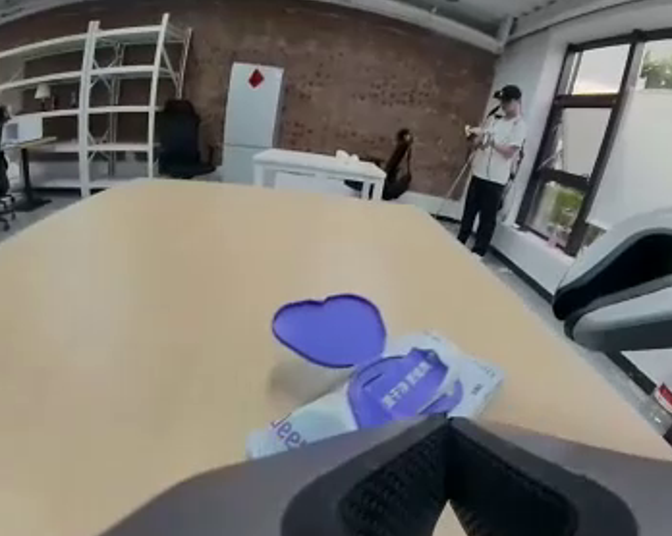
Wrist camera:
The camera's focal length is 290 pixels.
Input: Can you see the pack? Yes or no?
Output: yes
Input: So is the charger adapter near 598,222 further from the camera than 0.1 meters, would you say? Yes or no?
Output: This photo doesn't show any charger adapter.
